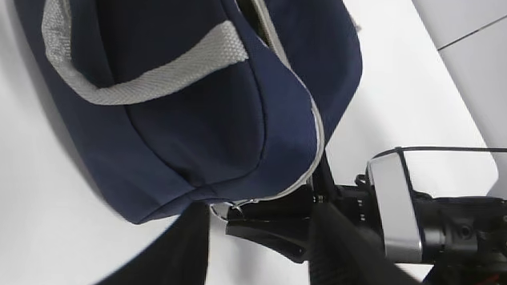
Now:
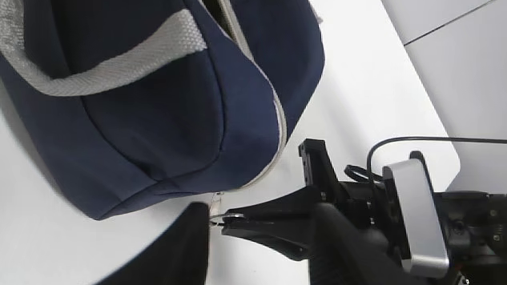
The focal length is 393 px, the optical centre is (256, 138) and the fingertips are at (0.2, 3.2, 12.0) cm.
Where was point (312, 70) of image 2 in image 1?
[350, 78]
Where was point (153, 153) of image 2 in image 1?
[193, 160]
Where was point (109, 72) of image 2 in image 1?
[152, 82]
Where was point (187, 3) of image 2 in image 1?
[230, 15]
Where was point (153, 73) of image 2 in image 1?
[195, 83]
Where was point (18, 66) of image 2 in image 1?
[66, 75]
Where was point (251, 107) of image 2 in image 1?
[290, 116]
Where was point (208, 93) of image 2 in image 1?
[249, 102]
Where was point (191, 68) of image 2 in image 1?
[232, 78]
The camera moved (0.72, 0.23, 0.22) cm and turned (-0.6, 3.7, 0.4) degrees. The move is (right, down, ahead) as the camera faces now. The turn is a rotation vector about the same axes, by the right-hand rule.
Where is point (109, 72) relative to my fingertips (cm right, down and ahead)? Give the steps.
Match in image 1: (152, 82)
Lens distortion: small
With the camera's turn undone = (152, 82) rotated by (0.6, -3.7, -0.4) degrees = (124, 77)
Parallax in x = 124 - 109 = 15 px
Pixels from centre = 124 - 256 = -132 px
Depth = (focal length * move right - pixels from centre * move ahead) / parallax = (393 * 0.72 - (-132) * 0.22) / 15 = (282.96 - (-29.04)) / 15 = 312 / 15 = 20.8 cm
Right of the camera = (x - centre x) * depth / focal length = (109 - 256) * 20.8 / 393 = -7.8 cm
Down from the camera = (y - centre y) * depth / focal length = (72 - 138) * 20.8 / 393 = -3.5 cm
Offset = (right, down, depth) - fingertips = (-7.8, -3.5, 20.8) - (0.2, 3.2, 12.0) = (-8.0, -6.7, 8.8) cm
Between the fingers? no
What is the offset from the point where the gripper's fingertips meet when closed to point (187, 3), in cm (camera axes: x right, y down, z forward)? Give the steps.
Match in image 1: (230, 15)
Lens distortion: small
With the camera's turn undone = (230, 15) rotated by (0.6, -3.7, -0.4) degrees = (203, 10)
Parallax in x = 203 - 187 = 16 px
Pixels from centre = 203 - 256 = -53 px
Depth = (focal length * move right - pixels from centre * move ahead) / parallax = (393 * 0.72 - (-53) * 0.22) / 16 = (282.96 - (-11.66)) / 16 = 294.62 / 16 = 18.4 cm
Right of the camera = (x - centre x) * depth / focal length = (187 - 256) * 18.4 / 393 = -3.2 cm
Down from the camera = (y - centre y) * depth / focal length = (3 - 138) * 18.4 / 393 = -6.3 cm
Offset = (right, down, depth) - fingertips = (-3.2, -6.3, 18.4) - (0.2, 3.2, 12.0) = (-3.4, -9.5, 6.4) cm
Between the fingers? no
